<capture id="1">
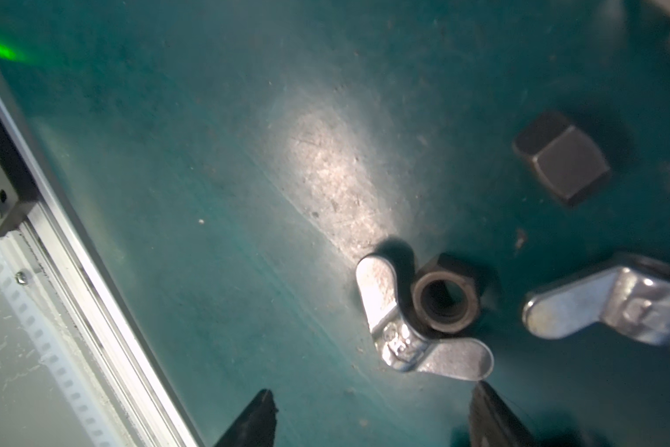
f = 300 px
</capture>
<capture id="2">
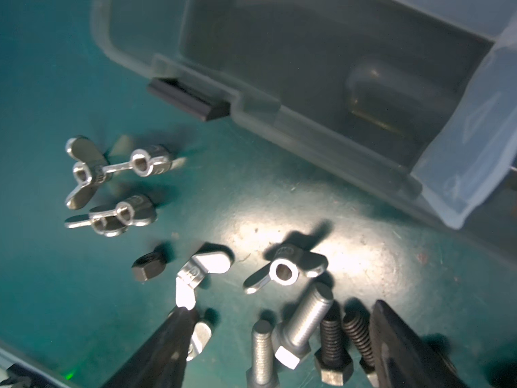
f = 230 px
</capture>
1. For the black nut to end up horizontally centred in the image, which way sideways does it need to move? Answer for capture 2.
right
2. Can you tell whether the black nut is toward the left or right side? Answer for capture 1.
right
